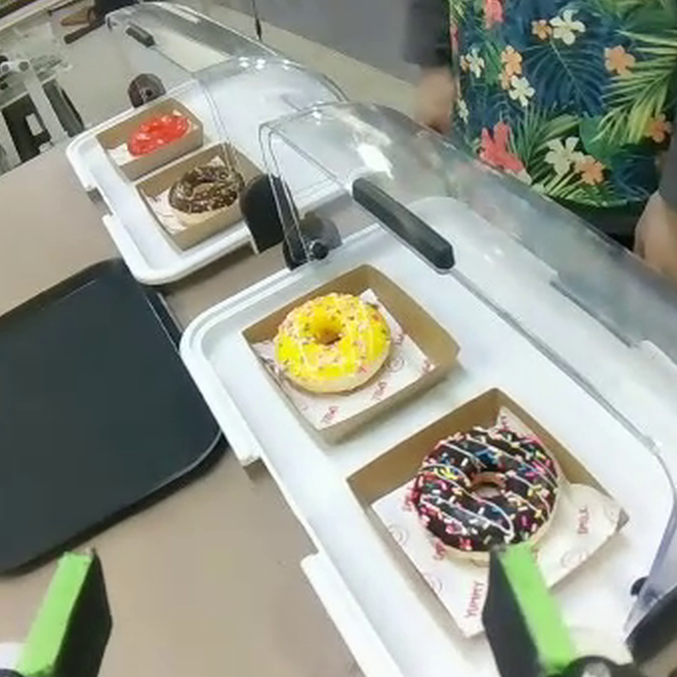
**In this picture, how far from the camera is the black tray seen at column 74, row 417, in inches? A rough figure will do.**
roughly 26 inches

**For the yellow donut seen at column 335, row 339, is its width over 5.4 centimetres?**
yes

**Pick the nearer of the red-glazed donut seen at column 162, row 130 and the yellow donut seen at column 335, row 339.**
the yellow donut

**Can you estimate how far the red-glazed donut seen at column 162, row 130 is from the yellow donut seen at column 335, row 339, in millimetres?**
roughly 501 millimetres

